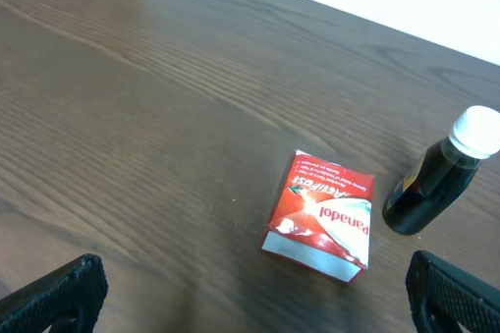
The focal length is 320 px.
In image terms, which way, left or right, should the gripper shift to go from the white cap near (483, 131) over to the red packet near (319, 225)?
Left.

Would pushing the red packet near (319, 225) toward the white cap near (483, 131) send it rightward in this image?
Yes.

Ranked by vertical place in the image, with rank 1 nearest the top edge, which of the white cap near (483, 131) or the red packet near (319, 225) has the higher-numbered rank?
The red packet.

